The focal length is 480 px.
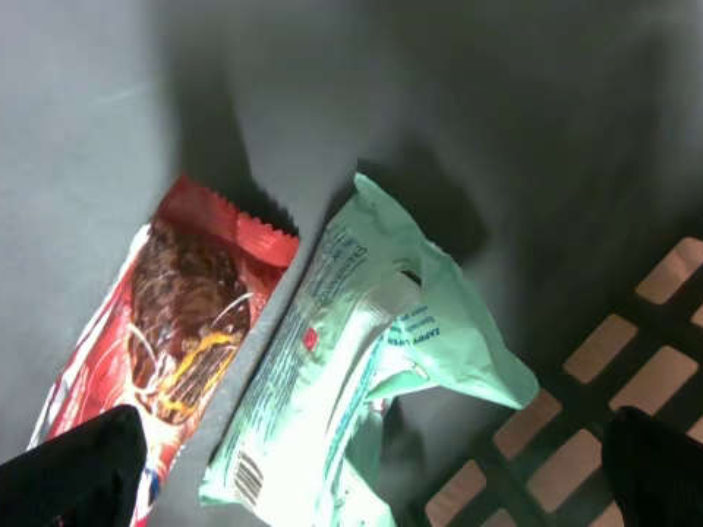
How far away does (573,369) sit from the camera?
161 mm

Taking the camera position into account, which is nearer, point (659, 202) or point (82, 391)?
point (82, 391)

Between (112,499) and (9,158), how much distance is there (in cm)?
11.0

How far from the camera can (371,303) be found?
0.403ft

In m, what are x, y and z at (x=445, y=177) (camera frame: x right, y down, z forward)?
(0.033, -0.029, 0.162)

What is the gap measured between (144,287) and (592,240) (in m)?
0.153

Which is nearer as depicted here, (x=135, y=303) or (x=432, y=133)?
(x=135, y=303)

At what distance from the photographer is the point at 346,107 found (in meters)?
0.152

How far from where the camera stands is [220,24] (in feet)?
0.465

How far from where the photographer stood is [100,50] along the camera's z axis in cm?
14.0

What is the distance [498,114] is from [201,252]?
0.106 metres

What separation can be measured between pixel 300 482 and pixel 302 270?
0.066 m

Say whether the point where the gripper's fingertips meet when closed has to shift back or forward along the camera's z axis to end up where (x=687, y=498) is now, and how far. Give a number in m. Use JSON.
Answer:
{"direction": "back", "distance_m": 0.027}

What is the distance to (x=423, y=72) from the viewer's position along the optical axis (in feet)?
0.501

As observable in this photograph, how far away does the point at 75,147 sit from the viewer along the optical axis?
146 millimetres

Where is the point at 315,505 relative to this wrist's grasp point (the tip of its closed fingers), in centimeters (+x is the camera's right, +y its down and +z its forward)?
(-1.4, 3.7, 4.5)

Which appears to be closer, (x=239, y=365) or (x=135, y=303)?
(x=135, y=303)

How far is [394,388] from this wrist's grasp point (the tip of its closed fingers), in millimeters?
39

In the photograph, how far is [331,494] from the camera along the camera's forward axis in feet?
0.455

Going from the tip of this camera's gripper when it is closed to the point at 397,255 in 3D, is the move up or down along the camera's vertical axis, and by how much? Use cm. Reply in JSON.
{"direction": "up", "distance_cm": 3.6}

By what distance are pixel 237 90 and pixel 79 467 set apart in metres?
0.111

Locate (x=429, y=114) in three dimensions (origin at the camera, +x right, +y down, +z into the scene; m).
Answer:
(0.026, -0.049, 0.156)

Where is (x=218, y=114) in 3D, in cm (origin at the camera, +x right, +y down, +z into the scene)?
(-4.1, -4.6, 14.8)

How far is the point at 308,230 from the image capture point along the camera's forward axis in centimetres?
16.1

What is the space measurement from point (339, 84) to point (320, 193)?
0.035 meters
